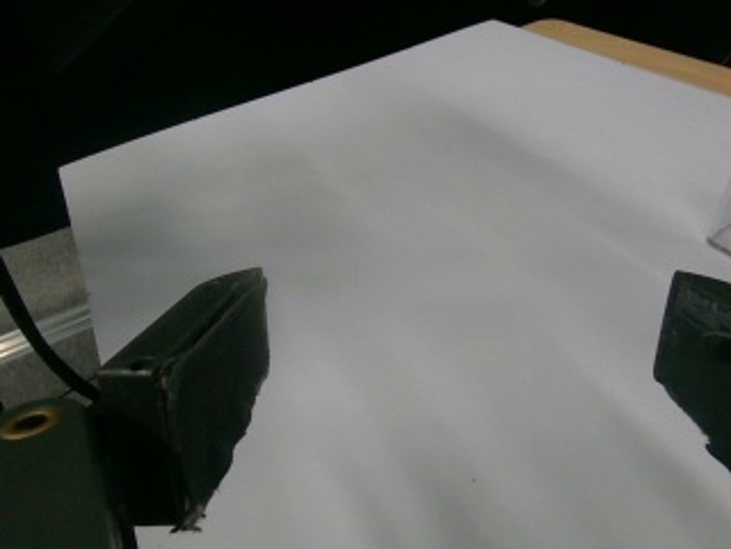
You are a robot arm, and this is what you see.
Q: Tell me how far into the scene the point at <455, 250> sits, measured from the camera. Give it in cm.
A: Approximately 30.9 centimeters.
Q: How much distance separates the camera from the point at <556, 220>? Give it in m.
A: 0.313 meters or so.
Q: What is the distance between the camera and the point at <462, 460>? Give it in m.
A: Its depth is about 0.212 meters.
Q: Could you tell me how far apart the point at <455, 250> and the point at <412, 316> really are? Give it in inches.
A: 2.3 inches
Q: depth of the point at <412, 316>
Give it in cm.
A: Looks like 27.6 centimeters.
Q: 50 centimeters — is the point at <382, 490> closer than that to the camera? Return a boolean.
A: true
